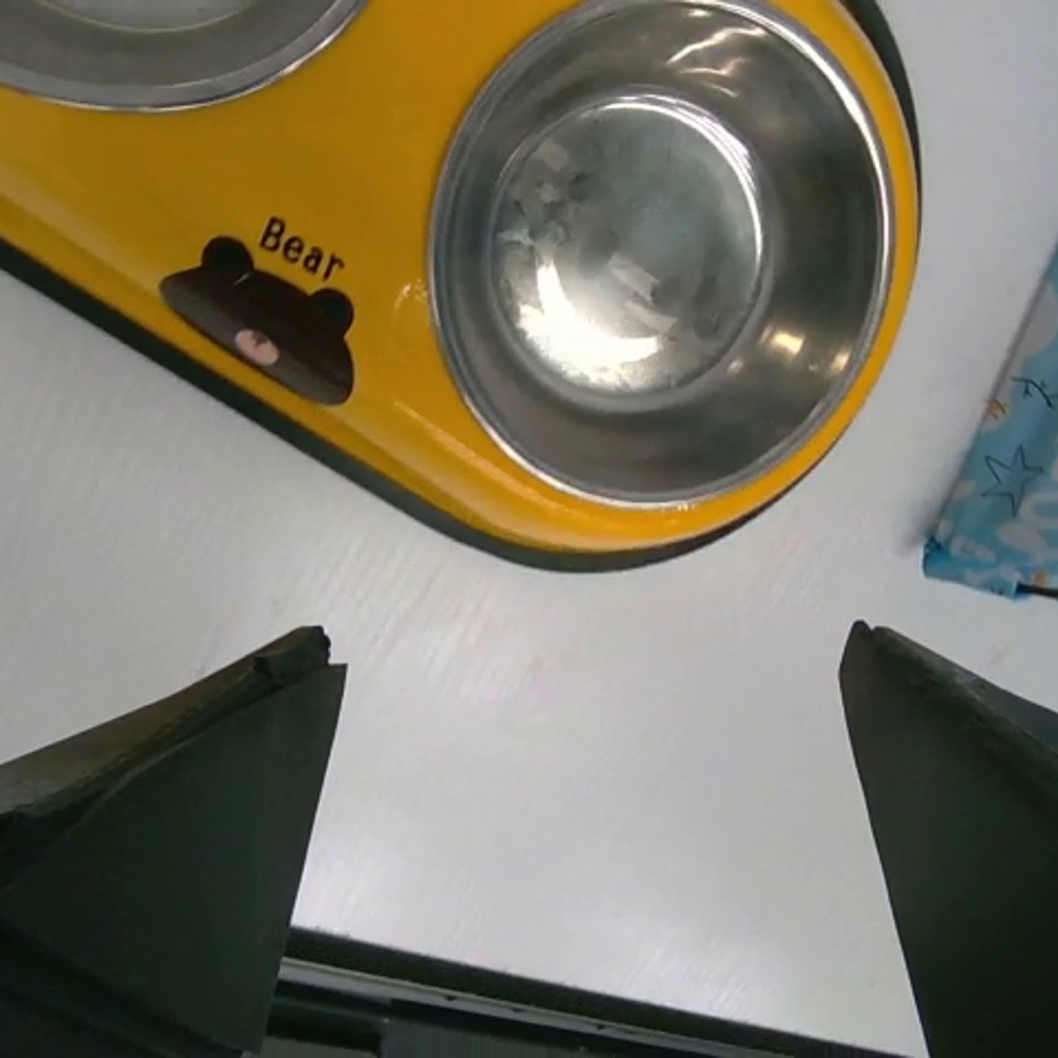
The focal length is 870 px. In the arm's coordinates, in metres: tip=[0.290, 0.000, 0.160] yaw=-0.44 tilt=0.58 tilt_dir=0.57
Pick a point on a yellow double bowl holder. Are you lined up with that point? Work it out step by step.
Yellow double bowl holder: at (292, 188)
Where the gripper would land: (460, 469)
Gap right in the image ≈ -0.036 m
Gap up in the image ≈ 0.075 m
Image right, in the arm's axes = (cos(yaw), sin(yaw)) = (cos(-0.44), sin(-0.44)) = (0.905, -0.426)
Image up, in the arm's axes = (-sin(yaw), cos(yaw)) = (0.426, 0.905)
Move = gap right × image right + gap up × image up = -0.036 × (0.905, -0.426) + 0.075 × (0.426, 0.905) = (-0.001, 0.083) m
New position = tip + move = (0.290, 0.000) + (-0.001, 0.083) = (0.289, 0.083) m
Length of the move = √((-0.001)² + 0.083²) = 0.083 m
Lined up (within 0.02 m)? 0.083 ≥ 0.02, so no
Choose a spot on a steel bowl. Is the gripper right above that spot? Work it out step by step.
Steel bowl: at (664, 225)
Where the gripper would land: (460, 469)
Gap right in the image ≈ 0.078 m
Gap up in the image ≈ 0.063 m
Image right, in the arm's axes = (cos(yaw), sin(yaw)) = (cos(-0.44), sin(-0.44)) = (0.905, -0.426)
Image up, in the arm's axes = (-sin(yaw), cos(yaw)) = (0.426, 0.905)
Move = gap right × image right + gap up × image up = 0.078 × (0.905, -0.426) + 0.063 × (0.426, 0.905) = (0.097, 0.024) m
New position = tip + move = (0.290, 0.000) + (0.097, 0.024) = (0.387, 0.024) m
Length of the move = √(0.097² + 0.024²) = 0.100 m
Lined up (within 0.02 m)? 0.100 ≥ 0.02, so no
